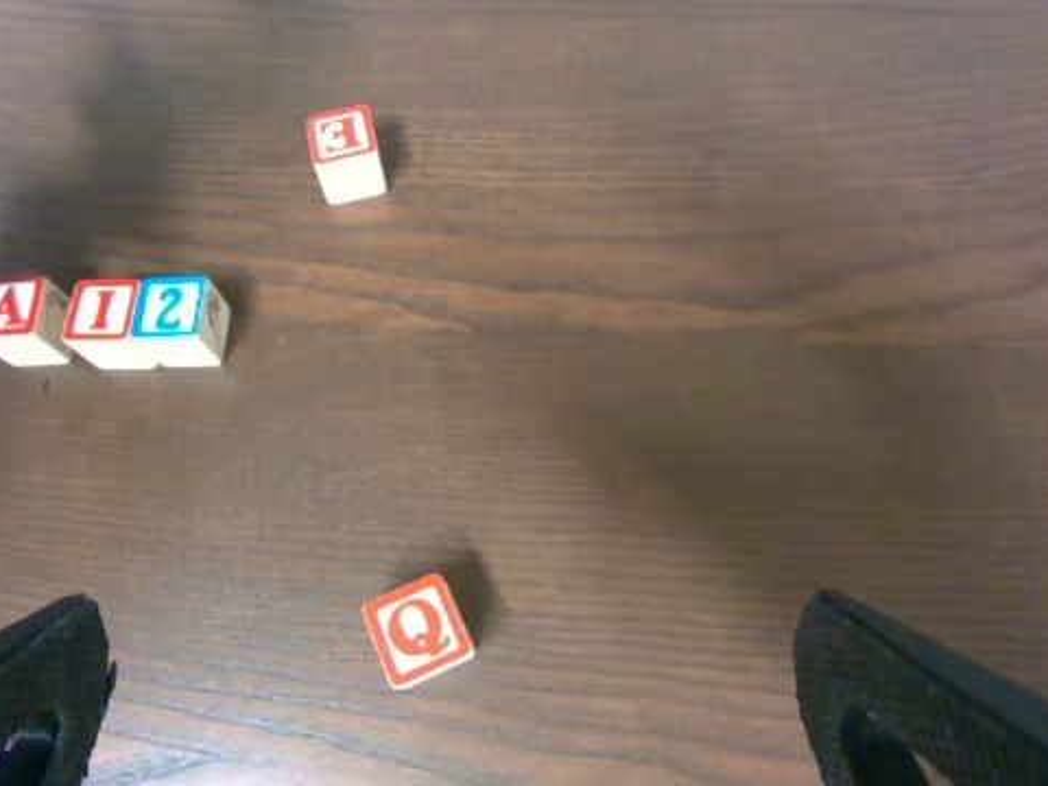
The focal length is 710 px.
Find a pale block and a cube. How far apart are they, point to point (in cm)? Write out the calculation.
Pale block: pixel (343, 140), depth ≈ 32.5 cm
Cube: pixel (182, 308), depth ≈ 29.8 cm
Gap across the image ≈ 10.3 cm
Depth gap = 32.5 − 29.8 = 2.7 cm
Total distance = √(gap across the image² + depth gap²) = √(10.3² + 2.7²) = 10.6 cm
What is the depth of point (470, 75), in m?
0.373
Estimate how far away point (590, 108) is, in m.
0.357
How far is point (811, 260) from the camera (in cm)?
31.4
